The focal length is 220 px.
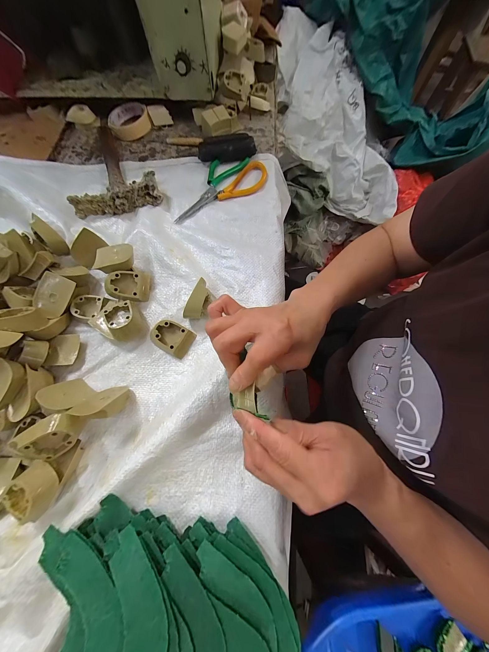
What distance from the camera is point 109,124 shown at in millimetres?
456

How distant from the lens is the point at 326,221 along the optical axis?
3.327ft

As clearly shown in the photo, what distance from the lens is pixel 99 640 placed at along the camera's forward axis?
0.577 feet

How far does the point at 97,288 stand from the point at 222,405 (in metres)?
0.266

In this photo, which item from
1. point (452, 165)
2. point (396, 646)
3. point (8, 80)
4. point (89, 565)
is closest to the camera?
point (89, 565)

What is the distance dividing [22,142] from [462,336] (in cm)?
81.1

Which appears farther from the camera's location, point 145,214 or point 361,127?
point 361,127

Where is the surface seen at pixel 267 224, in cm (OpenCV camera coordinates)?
(3.9, -17.0, 37.1)

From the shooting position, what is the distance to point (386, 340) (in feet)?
0.917

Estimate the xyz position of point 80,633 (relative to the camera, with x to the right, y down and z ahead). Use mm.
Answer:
(-133, 249, 179)

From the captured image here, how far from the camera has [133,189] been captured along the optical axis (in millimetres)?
368

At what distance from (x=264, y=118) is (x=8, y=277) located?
1.825ft

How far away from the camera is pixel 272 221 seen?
374mm

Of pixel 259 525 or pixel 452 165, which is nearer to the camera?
pixel 259 525

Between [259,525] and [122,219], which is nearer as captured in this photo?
[259,525]

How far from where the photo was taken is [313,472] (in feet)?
0.502

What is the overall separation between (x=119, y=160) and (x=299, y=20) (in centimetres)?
93.9

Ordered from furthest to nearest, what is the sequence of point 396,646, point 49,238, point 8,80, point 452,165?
1. point 452,165
2. point 8,80
3. point 396,646
4. point 49,238

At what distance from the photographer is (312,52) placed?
0.809 metres

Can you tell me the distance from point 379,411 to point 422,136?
130.6cm

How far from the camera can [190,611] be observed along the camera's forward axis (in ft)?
0.592

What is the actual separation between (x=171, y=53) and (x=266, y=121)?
0.649 feet

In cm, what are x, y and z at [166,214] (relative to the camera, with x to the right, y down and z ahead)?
(-13.7, -19.5, 38.5)
